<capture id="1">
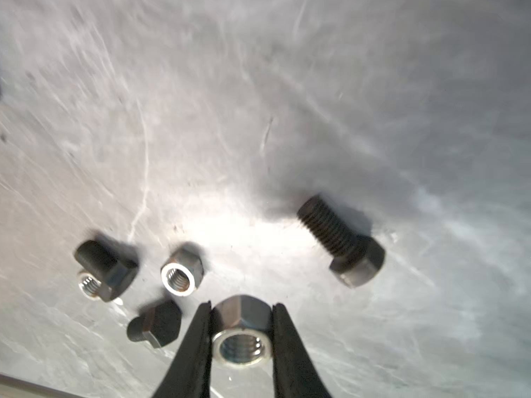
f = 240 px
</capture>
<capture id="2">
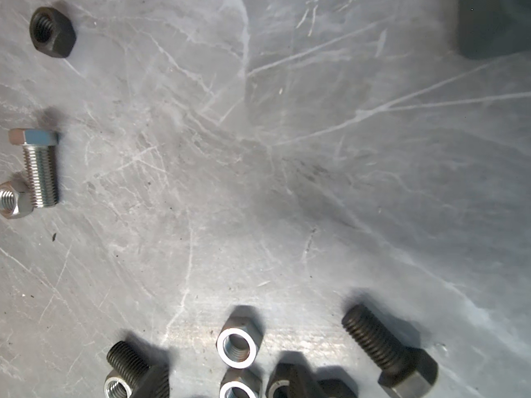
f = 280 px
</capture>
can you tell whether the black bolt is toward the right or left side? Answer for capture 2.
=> left
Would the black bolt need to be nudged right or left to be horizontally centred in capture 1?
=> left
